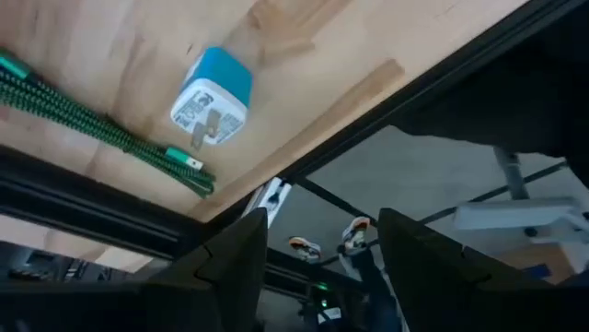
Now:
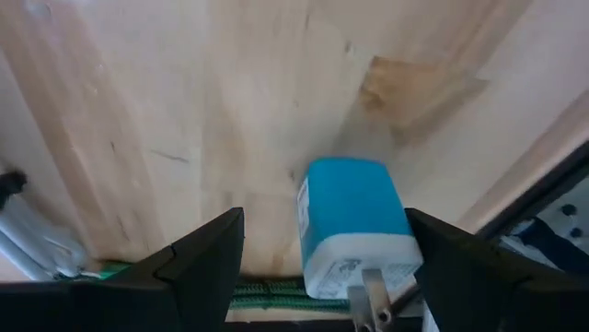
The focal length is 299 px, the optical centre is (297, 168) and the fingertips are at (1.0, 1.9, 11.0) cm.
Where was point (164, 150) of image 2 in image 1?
out of view
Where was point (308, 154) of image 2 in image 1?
[206, 42]
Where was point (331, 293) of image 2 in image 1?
[185, 122]
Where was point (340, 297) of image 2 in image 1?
[189, 131]
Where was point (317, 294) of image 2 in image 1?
[176, 119]
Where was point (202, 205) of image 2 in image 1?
[115, 38]
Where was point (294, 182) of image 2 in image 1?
[188, 55]
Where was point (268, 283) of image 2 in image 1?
[133, 141]
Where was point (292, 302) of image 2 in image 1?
[148, 156]
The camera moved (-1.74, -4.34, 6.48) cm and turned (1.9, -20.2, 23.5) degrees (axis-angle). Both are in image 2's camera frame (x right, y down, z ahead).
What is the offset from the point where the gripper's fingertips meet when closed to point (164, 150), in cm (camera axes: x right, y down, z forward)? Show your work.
Match in image 1: out of view, so can't triangulate
Depth by eye ≈ 9.0 cm
Right of the camera = (x - centre x) × depth / focal length = (164 - 297) × 9.0 / 299 = -4.0 cm
Down from the camera = (y - centre y) × depth / focal length = (150 - 168) × 9.0 / 299 = -0.5 cm
Offset = (right, down, depth) - fingertips = (-4.0, -0.5, 9.0) - (1.0, 1.9, 11.0) = (-5.0, -2.4, -2.0) cm
Is that point where the fingertips would close? no
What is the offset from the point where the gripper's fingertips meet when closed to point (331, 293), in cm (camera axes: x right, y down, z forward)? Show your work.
Match in image 1: (185, 122)
Lens distortion: small
Without the rotation = (185, 122) rotated by (-1.9, 20.2, -23.5) degrees = (286, 159)
Shift in y = 159 - 293 = -134 px
Pixels from centre = 159 - 168 = -9 px
Depth = (focal length × move down - pixels from centre × move ahead) / shift = (299 × (-4.34) - (-9) × 6.48) / (-134) = (-1297.66 - (-58.32)) / (-134) = -1239.34 / (-134) = 9.2 cm
Right of the camera = (x - centre x) × depth / focal length = (331 - 297) × 9.2 / 299 = 1.0 cm
Down from the camera = (y - centre y) × depth / focal length = (293 - 168) × 9.2 / 299 = 3.8 cm
Offset = (right, down, depth) - fingertips = (1.0, 3.8, 9.2) - (1.0, 1.9, 11.0) = (0.0, 1.9, -1.8) cm
Is that point where the fingertips would close? maybe
